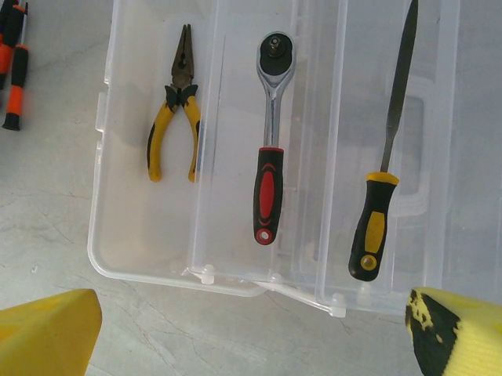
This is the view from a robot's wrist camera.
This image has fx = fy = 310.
(1) If image x increased to the left instead, would the x of the red-and-black ratchet located at (269, 141) minus the x of the black-and-yellow-handled file located at (384, 157) be negative or positive?
Solution: positive
(2) If you rotated the image a half turn, which side of the black-and-yellow-handled file located at (384, 157) would the red-and-black ratchet located at (269, 141) be on, right or left?
Solution: right
